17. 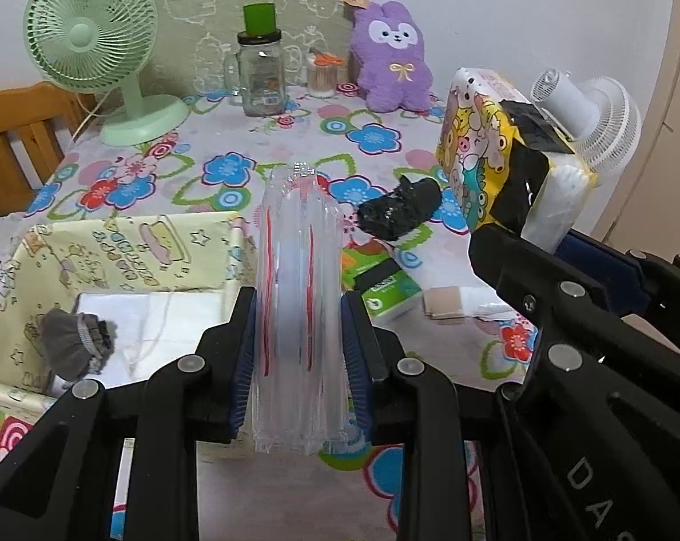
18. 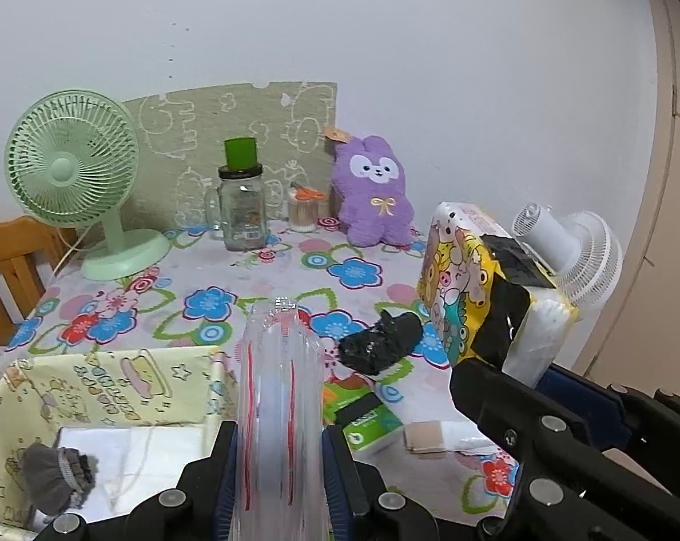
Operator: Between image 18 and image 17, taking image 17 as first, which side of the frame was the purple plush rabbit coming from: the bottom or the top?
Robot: The top
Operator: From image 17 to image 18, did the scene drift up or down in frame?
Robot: Down
